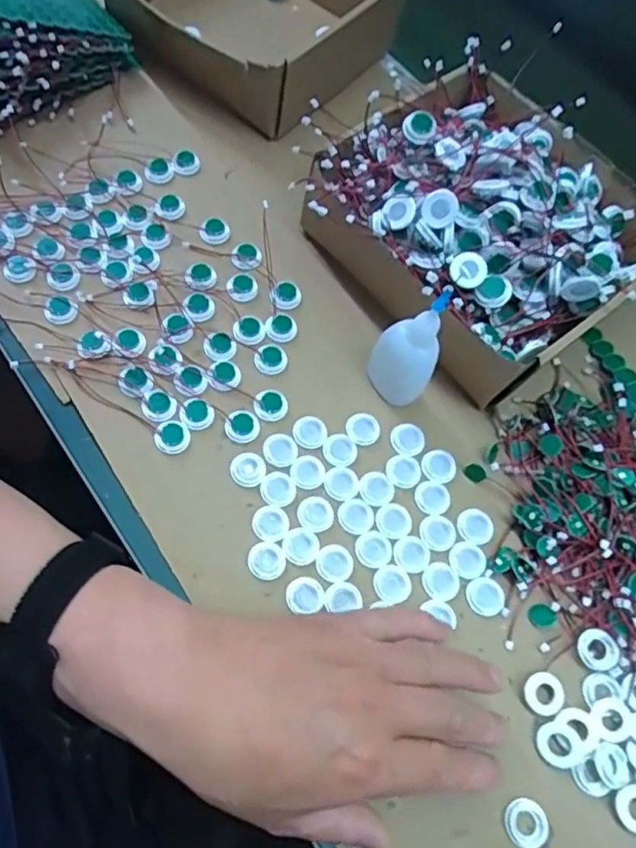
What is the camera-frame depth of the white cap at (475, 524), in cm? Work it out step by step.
Edge pixels: (456, 527), (494, 527)
True size across the line of sight ~ 2.4 cm
Size in pixels = 494 - 456 = 38 px
Focal length ~ 600 px
Depth = focal length * true size / size in pixels = 600 * 2.4 / 38 = 37.9 cm
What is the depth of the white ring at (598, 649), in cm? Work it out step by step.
Edge pixels: (576, 649), (620, 649)
True size across the line of sight ~ 2.6 cm
Size in pixels = 620 - 576 = 44 px
Depth = focal length * true size / size in pixels = 600 * 2.6 / 44 = 35.5 cm
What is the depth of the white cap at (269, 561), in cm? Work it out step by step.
Edge pixels: (266, 541), (266, 581)
True size across the line of sight ~ 2.4 cm
Size in pixels = 581 - 541 = 40 px
Depth = focal length * true size / size in pixels = 600 * 2.4 / 40 = 36.0 cm
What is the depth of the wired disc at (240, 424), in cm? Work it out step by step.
Edge pixels: (224, 426), (260, 426)
True size across the line of sight ~ 2.4 cm
Size in pixels = 260 - 224 = 36 px
Depth = focal length * true size / size in pixels = 600 * 2.4 / 36 = 40.0 cm
